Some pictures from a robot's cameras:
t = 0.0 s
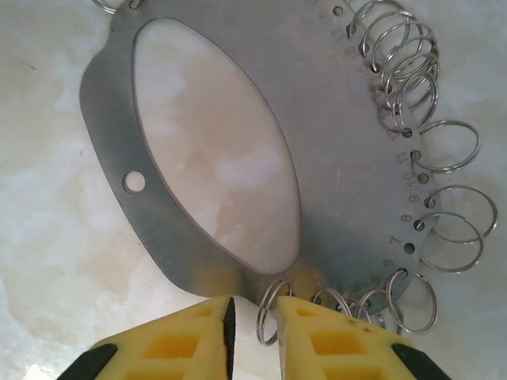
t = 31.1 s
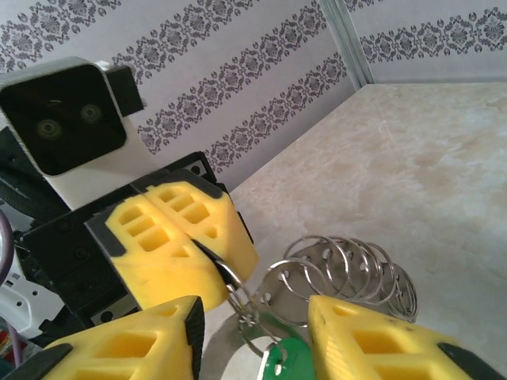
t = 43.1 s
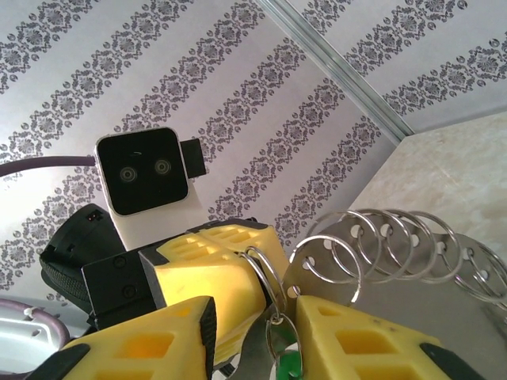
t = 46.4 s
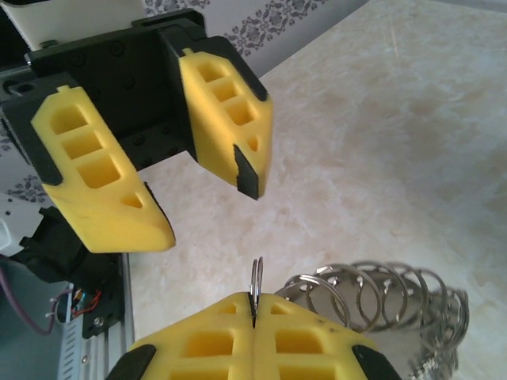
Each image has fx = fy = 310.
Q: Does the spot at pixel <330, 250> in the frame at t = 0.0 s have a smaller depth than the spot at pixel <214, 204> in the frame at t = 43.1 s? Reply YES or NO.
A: YES.
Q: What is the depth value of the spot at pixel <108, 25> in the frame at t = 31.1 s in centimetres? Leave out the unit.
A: 60.3
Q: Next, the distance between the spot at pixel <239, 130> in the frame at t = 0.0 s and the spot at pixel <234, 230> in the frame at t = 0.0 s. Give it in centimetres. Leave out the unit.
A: 4.0
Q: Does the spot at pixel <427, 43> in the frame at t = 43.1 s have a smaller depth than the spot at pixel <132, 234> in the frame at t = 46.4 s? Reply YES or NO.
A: NO.
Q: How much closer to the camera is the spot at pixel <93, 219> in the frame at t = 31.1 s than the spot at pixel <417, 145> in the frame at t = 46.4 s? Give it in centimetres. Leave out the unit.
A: 26.1
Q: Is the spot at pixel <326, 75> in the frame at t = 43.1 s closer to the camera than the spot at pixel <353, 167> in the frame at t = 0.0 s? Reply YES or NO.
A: NO.
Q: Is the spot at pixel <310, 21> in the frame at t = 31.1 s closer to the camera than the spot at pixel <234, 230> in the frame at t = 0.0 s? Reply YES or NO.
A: NO.
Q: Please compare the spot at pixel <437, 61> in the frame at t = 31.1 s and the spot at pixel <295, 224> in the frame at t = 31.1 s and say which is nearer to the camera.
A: spot at pixel <295, 224> in the frame at t = 31.1 s
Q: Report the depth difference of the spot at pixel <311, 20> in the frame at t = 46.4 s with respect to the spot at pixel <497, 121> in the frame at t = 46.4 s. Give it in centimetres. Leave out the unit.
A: 34.4
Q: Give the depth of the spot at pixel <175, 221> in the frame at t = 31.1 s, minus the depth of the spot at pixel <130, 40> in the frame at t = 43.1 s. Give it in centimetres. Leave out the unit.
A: -55.4
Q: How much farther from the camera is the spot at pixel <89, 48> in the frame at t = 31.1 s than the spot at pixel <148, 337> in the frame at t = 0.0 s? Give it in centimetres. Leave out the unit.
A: 53.6
